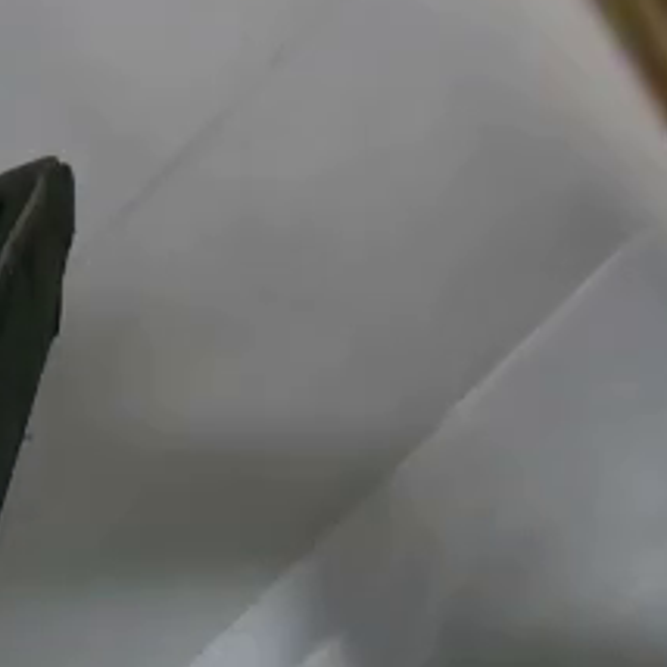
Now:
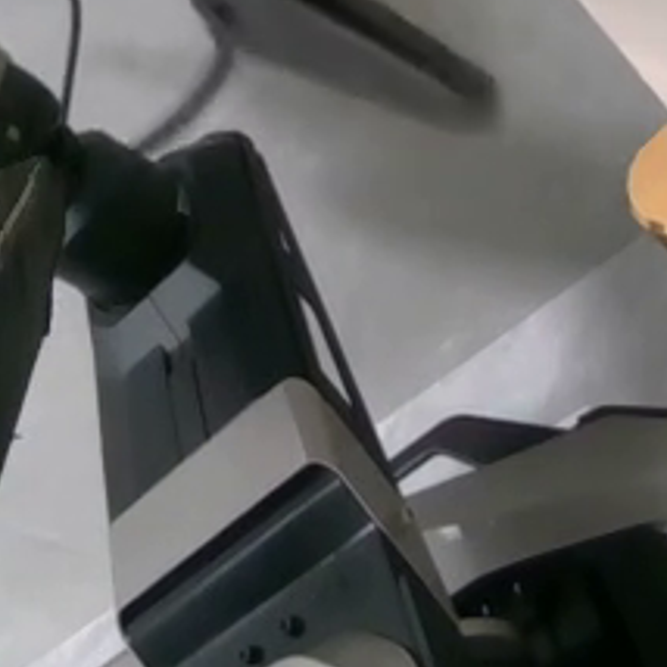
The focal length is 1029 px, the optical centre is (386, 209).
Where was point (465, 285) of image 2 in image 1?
[126, 632]
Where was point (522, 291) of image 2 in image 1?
[191, 625]
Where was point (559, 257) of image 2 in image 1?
[225, 583]
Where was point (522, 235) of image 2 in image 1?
[179, 570]
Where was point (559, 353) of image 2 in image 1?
out of view
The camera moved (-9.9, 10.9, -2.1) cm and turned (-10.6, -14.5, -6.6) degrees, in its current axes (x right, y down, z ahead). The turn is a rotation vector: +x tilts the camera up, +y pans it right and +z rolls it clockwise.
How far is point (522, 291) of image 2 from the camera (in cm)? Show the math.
Match in image 1: (191, 625)
Lens distortion: small
Corrected for the turn = (191, 625) rotated by (10.6, 14.5, 6.6) degrees = (425, 402)
Disparity in y = 402 − 291 = 111 px
Pixels from centre = 402 − 209 = 193 px
Depth = (focal length × move down − pixels from centre × move ahead) / disparity = (1029 × 10.9 − 193 × (-2.1)) / 111 = (11216.1 − (-405.3)) / 111 = 11621.4 / 111 = 104.7 cm
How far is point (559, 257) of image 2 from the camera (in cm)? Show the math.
Match in image 1: (225, 583)
Lens distortion: small
Corrected for the turn = (225, 583) rotated by (10.6, 14.5, 6.6) degrees = (460, 371)
Disparity in y = 371 − 257 = 114 px
Pixels from centre = 371 − 209 = 162 px
Depth = (focal length × move down − pixels from centre × move ahead) / disparity = (1029 × 10.9 − 162 × (-2.1)) / 114 = (11216.1 − (-340.2)) / 114 = 11556.3 / 114 = 101.4 cm
